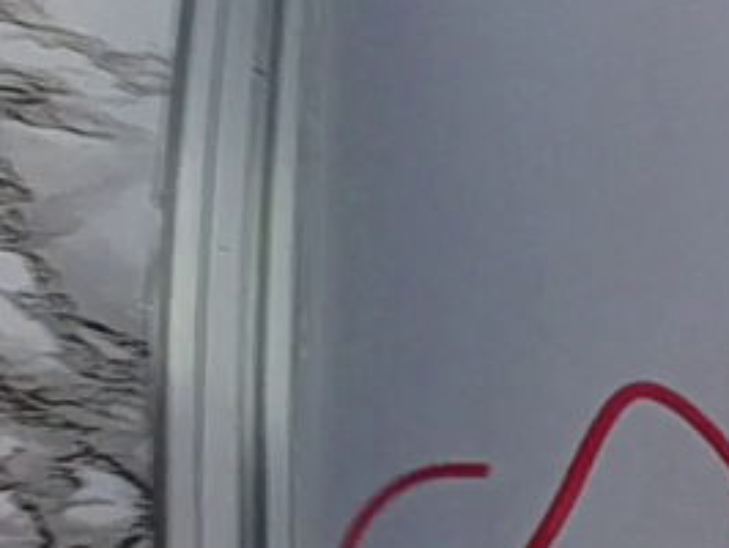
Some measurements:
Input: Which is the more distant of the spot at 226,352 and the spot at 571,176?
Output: spot at 226,352
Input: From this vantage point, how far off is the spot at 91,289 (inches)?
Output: 9.3
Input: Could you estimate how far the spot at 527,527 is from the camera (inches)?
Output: 7.4
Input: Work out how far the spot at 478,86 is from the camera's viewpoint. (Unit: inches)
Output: 8.6
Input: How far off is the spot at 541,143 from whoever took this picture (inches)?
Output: 7.6
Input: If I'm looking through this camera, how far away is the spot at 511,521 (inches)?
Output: 7.7
